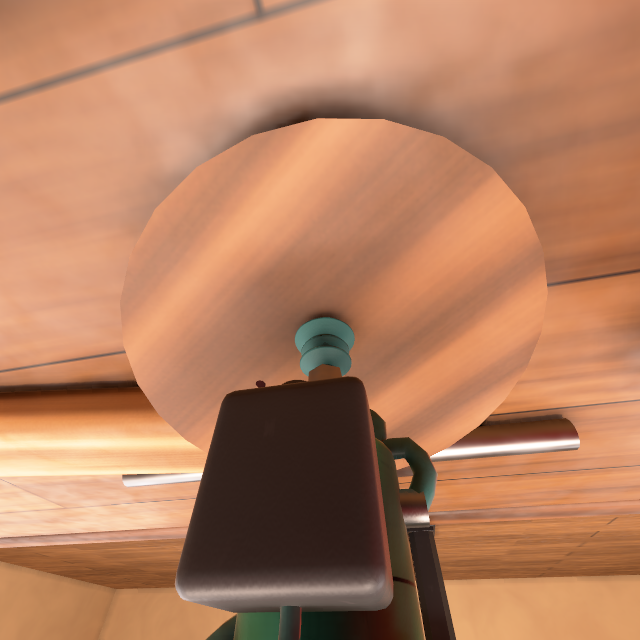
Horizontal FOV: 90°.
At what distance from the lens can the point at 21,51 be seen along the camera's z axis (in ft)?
0.369

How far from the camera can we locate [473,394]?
15.7cm

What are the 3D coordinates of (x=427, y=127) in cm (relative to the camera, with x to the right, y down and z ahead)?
(4.3, -7.7, 12.8)

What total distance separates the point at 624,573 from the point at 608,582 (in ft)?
0.537

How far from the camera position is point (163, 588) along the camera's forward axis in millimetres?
3656

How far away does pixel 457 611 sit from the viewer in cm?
300.1

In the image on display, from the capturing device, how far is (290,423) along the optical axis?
6.1 cm

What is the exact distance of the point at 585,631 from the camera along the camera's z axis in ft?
9.000

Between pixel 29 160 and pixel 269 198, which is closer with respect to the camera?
pixel 269 198

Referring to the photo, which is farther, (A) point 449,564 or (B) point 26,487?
(A) point 449,564

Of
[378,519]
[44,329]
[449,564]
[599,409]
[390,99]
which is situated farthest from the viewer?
[449,564]

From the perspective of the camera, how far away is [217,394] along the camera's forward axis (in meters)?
0.146

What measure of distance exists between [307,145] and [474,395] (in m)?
0.135

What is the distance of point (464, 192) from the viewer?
109 mm

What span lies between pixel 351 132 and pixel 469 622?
424.6 centimetres

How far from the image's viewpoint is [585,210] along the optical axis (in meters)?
0.150

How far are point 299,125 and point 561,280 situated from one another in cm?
16.7

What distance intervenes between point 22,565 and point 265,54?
444.3cm

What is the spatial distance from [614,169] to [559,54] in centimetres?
5.8

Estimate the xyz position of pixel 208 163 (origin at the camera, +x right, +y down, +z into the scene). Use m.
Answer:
(-0.035, -0.049, 0.099)

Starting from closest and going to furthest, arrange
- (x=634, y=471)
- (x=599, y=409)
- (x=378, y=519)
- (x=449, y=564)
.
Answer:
(x=378, y=519)
(x=599, y=409)
(x=634, y=471)
(x=449, y=564)

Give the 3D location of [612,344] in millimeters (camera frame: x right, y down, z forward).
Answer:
(196, 16, 213)

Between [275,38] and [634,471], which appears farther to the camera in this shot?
[634,471]
